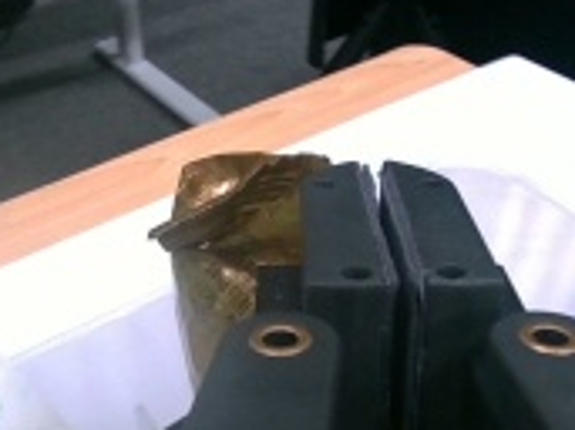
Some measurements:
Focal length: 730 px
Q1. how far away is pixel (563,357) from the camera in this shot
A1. Around 0.072 m.

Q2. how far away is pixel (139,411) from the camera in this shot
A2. Around 0.219 m.

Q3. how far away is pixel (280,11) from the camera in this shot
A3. Around 2.199 m.

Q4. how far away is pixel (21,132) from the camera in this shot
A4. Around 1.641 m.

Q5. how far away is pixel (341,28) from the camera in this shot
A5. Around 1.465 m.

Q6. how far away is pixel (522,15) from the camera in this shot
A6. Around 1.211 m.

